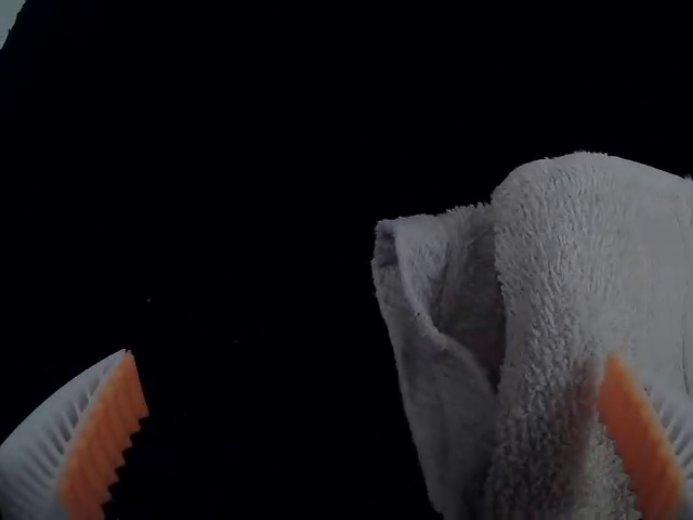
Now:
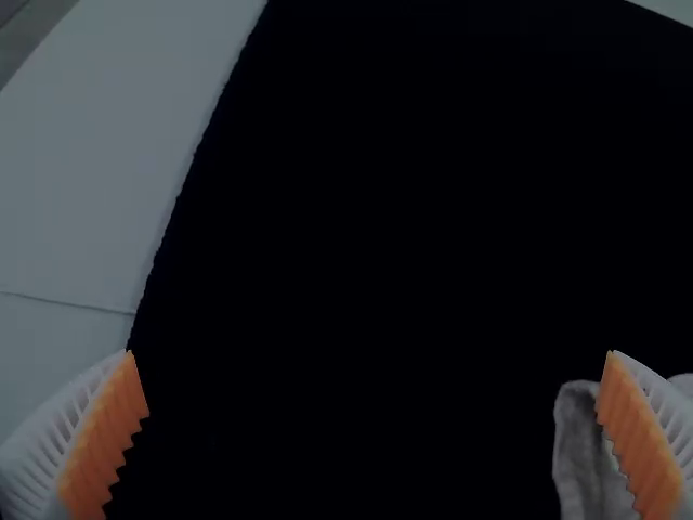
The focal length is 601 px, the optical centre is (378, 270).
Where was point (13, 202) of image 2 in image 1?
out of view
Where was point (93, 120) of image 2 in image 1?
out of view
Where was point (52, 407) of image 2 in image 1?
on the gripper
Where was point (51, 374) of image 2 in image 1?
out of view
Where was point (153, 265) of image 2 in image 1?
out of view
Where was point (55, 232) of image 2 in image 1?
out of view
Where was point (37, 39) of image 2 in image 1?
out of view
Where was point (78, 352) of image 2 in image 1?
out of view
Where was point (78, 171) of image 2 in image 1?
out of view
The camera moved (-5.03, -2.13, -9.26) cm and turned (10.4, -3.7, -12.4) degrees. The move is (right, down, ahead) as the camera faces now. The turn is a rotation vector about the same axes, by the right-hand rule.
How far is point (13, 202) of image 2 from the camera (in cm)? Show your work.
In image 1: out of view, so can't triangulate
Estimated depth ~ 30.0 cm
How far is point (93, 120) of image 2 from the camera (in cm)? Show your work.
In image 1: out of view, so can't triangulate
Estimated depth ~ 35.2 cm
